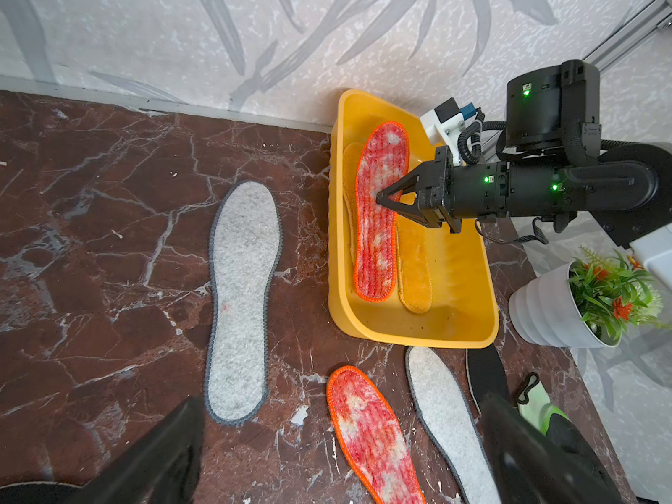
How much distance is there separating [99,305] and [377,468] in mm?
317

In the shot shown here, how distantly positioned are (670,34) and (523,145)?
0.470 metres

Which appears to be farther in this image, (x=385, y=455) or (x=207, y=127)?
(x=207, y=127)

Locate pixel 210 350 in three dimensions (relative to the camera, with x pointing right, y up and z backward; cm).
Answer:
(-12.2, -9.1, -28.2)

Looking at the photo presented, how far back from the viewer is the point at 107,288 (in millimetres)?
272

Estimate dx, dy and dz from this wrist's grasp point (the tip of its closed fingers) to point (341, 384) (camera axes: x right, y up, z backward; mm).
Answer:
(4, -93, -230)

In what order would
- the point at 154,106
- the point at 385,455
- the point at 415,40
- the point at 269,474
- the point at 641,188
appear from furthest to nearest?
1. the point at 415,40
2. the point at 154,106
3. the point at 385,455
4. the point at 269,474
5. the point at 641,188

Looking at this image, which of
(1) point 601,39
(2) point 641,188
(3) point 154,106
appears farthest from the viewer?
(1) point 601,39

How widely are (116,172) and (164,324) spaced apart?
0.165 m

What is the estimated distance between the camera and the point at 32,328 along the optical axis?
0.242m

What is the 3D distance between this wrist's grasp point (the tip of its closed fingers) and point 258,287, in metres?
0.246

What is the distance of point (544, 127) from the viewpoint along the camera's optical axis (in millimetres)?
247

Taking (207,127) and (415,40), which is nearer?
(207,127)

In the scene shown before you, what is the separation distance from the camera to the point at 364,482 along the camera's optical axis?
298 millimetres

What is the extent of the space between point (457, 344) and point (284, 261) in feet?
0.761

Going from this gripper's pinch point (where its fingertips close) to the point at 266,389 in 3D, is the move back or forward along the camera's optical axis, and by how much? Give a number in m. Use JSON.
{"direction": "forward", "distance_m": 0.199}

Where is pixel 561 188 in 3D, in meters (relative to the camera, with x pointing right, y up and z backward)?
(0.203, 0.053, -0.246)

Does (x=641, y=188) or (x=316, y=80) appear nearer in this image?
(x=641, y=188)

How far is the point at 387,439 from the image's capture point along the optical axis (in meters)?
0.324

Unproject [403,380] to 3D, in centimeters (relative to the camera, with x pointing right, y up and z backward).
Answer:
(8.9, -15.8, -37.0)

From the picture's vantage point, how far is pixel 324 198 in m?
0.422

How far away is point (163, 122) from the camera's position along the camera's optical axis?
0.356m

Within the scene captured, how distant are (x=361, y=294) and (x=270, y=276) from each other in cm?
11.8

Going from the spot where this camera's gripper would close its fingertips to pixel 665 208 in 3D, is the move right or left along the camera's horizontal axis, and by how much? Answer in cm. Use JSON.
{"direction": "right", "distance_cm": 23.4}

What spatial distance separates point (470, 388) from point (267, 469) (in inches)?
11.54

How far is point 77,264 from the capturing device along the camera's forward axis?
10.61 inches

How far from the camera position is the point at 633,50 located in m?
0.477
